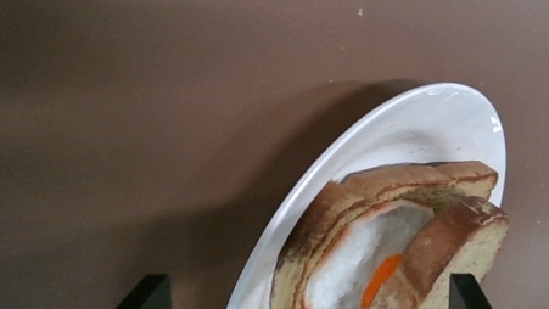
Q1. With the camera turning rightward, would whatever is at the centre of the current view leave the shot earlier or later than the plate at pixel 432,123?
A1. earlier

Q2. If only the left half of the picture were blacked out, would the plate at pixel 432,123 be mostly blacked out too?
A2. no

